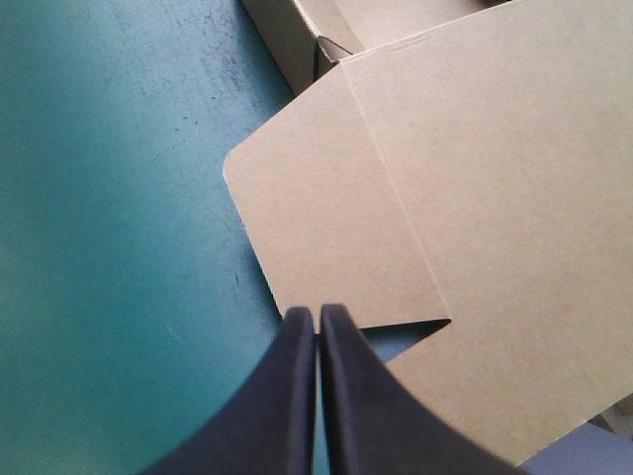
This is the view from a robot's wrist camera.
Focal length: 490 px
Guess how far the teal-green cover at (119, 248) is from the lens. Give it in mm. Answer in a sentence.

From where the picture was taken, the teal-green cover at (119, 248) is about 358 millimetres away.

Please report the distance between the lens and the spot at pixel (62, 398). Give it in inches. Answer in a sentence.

The camera is separated from the spot at pixel (62, 398) by 12.3 inches.

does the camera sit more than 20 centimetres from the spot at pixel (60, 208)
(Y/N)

Y

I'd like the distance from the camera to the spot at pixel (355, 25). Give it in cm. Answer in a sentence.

Along the camera's viewing axis, the spot at pixel (355, 25) is 46.0 centimetres out.

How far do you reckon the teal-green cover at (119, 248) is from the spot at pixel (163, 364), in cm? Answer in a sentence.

Between the teal-green cover at (119, 248) and the spot at pixel (163, 364), the distance is 9.2 centimetres.

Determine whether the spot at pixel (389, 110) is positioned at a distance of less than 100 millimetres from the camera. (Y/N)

N

